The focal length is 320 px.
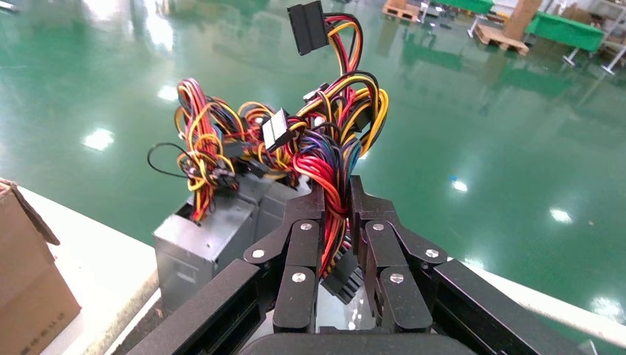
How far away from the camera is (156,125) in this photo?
1.86 meters

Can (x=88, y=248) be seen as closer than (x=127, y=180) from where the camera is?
Yes

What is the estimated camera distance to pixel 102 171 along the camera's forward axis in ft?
5.00

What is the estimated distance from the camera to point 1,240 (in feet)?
1.14

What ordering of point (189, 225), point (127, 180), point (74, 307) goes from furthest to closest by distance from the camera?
point (127, 180)
point (74, 307)
point (189, 225)

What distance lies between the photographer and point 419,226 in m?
1.69

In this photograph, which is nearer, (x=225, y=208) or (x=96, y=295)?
(x=225, y=208)

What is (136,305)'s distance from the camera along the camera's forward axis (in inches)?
21.98

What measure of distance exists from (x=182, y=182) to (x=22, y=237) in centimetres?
125.1

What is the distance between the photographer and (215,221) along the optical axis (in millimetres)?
301

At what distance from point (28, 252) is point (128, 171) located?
131.3cm

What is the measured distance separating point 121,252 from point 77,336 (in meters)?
0.16

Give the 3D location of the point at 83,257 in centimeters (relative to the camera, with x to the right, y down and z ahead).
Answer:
(-42.6, 14.0, 58.5)

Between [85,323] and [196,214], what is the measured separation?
37.9cm

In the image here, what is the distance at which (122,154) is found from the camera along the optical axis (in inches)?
64.30

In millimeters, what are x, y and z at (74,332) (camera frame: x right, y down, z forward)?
(-368, 232, 489)

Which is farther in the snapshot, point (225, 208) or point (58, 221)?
point (58, 221)

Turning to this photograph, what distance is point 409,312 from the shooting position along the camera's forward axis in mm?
77

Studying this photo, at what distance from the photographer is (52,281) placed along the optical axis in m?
0.43

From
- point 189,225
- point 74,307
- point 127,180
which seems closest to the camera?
point 189,225

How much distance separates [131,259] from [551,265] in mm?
1922

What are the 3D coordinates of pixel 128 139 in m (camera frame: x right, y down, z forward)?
(-1.003, -0.224, 1.723)

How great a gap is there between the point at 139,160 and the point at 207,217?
5.073ft
